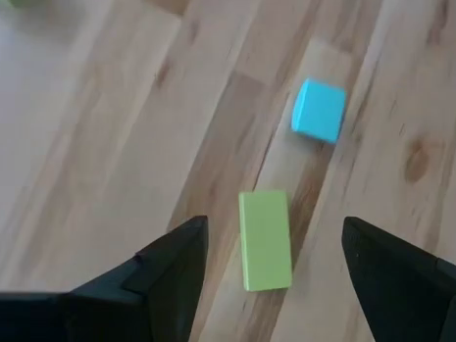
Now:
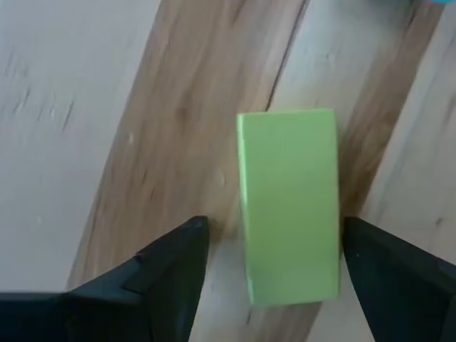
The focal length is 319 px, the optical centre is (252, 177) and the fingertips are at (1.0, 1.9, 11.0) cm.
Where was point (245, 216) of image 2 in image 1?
[243, 246]
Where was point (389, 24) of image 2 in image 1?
[311, 150]
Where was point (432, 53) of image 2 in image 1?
[332, 164]
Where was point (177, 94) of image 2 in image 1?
[210, 182]
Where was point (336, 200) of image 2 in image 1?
[290, 234]
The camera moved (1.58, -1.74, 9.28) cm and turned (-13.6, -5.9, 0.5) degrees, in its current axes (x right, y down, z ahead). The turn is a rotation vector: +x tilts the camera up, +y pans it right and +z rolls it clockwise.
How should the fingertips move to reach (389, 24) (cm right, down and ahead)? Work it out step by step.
Same point in image 1: (311, 150)
Lens distortion: small
Without the rotation = (311, 150) rotated by (13.6, 5.9, -0.5) degrees = (349, 68)
Disparity in y = 68 - 24 = 44 px
Pixels from centre = 68 - 177 = -109 px
Depth = (focal length × move down - pixels from centre × move ahead) / disparity = (319 × (-1.74) - (-109) × 9.28) / 44 = (-555.06 - (-1011.52)) / 44 = 456.46 / 44 = 10.4 cm
Right of the camera = (x - centre x) × depth / focal length = (389 - 252) × 10.4 / 319 = 4.5 cm
Down from the camera = (y - centre y) × depth / focal length = (24 - 177) × 10.4 / 319 = -5.0 cm
From the fingertips = (right, down, depth) - fingertips = (4.5, -5.0, 10.4) - (1.0, 1.9, 11.0) = (3.5, -6.9, -0.6) cm
Between the fingers? no
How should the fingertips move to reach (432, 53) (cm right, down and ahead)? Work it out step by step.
Same point in image 1: (332, 164)
Lens distortion: small
Without the rotation = (332, 164) rotated by (13.6, 5.9, -0.5) degrees = (372, 83)
Disparity in x = 372 - 432 = -60 px
Pixels from centre = 372 - 252 = 120 px
Depth = (focal length × move right - pixels from centre × move ahead) / disparity = (319 × 1.58 - 120 × 9.28) / (-60) = (504.02 - 1113.6) / (-60) = -609.58 / (-60) = 10.2 cm
Right of the camera = (x - centre x) × depth / focal length = (432 - 252) × 10.2 / 319 = 5.8 cm
Down from the camera = (y - centre y) × depth / focal length = (53 - 177) × 10.2 / 319 = -4.0 cm
From the fingertips = (right, down, depth) - fingertips = (5.8, -4.0, 10.2) - (1.0, 1.9, 11.0) = (4.8, -5.9, -0.8) cm
Between the fingers? no
